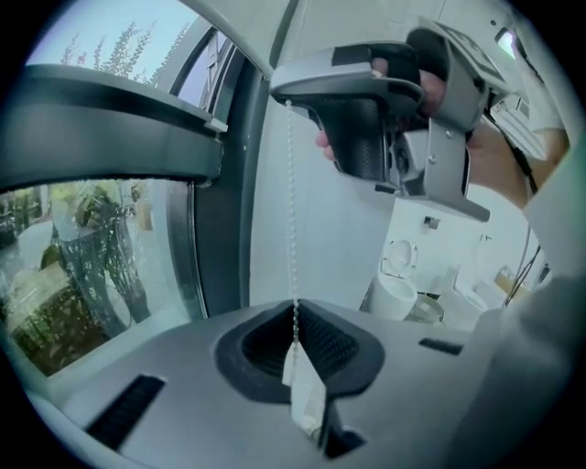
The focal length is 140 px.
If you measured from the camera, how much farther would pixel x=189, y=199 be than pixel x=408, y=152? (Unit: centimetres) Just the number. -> 19.0
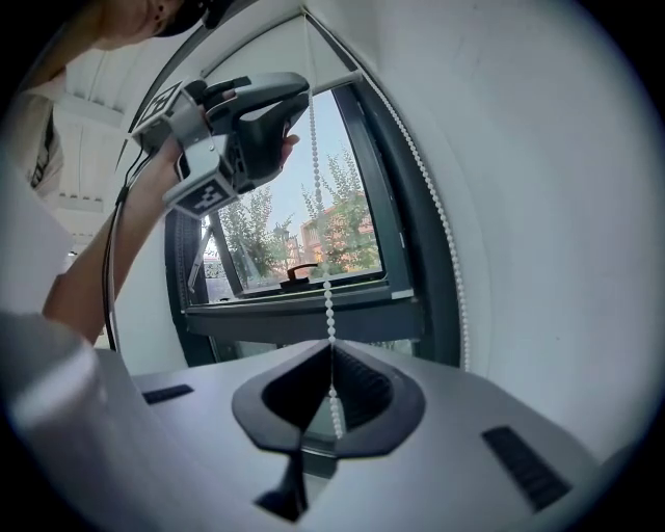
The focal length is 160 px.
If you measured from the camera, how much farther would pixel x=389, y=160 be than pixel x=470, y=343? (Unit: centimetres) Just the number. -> 7.4
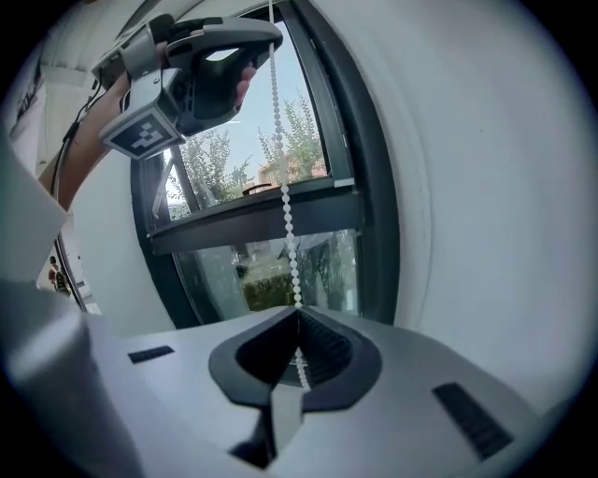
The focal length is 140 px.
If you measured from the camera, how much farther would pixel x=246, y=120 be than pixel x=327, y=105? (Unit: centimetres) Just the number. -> 21.9
